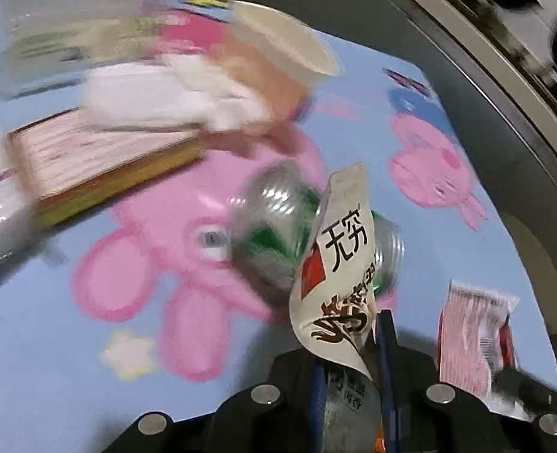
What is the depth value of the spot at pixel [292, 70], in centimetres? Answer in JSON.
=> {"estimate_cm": 22.9}
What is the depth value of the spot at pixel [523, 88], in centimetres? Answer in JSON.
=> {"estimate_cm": 54.1}
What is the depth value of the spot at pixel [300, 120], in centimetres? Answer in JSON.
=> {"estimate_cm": 33.0}
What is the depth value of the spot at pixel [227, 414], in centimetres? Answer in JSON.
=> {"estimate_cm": 7.1}
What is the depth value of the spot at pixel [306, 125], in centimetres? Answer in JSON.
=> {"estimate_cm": 33.2}
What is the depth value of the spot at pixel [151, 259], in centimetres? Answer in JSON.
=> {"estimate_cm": 20.4}
